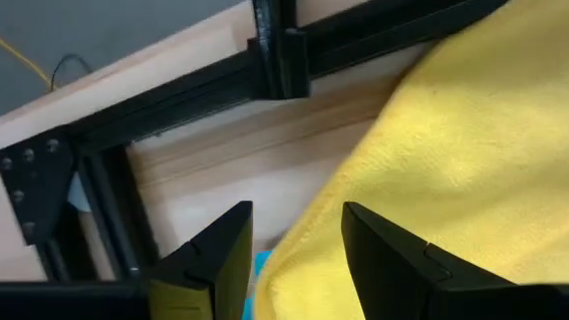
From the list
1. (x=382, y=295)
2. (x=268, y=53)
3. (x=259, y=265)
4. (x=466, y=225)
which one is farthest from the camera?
(x=259, y=265)

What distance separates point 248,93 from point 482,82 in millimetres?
97

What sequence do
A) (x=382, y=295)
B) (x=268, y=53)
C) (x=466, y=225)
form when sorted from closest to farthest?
(x=382, y=295) < (x=268, y=53) < (x=466, y=225)

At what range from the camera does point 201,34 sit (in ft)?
0.534

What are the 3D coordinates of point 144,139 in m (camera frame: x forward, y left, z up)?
(0.181, 0.080, 0.011)

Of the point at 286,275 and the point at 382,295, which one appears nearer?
the point at 382,295

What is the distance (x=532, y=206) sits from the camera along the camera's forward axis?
0.138m

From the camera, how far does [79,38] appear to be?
8.01 inches

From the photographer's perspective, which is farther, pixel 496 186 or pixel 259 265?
pixel 259 265

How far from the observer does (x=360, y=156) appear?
0.423ft

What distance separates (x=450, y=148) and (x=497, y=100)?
0.028m

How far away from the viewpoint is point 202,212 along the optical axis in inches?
7.06

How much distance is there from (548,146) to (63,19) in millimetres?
278

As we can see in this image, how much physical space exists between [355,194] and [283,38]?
0.067 m

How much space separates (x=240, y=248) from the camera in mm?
79

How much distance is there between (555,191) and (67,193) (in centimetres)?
23.7

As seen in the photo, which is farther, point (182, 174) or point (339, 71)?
point (182, 174)

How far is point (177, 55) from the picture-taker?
168 millimetres

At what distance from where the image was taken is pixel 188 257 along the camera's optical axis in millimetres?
65

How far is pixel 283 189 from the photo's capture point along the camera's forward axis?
16.5 centimetres

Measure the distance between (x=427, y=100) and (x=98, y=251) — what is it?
0.204 meters

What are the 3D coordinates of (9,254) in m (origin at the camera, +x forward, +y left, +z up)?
(0.229, 0.202, -0.069)

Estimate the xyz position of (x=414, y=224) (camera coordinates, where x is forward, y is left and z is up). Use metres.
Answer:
(0.144, -0.057, -0.028)
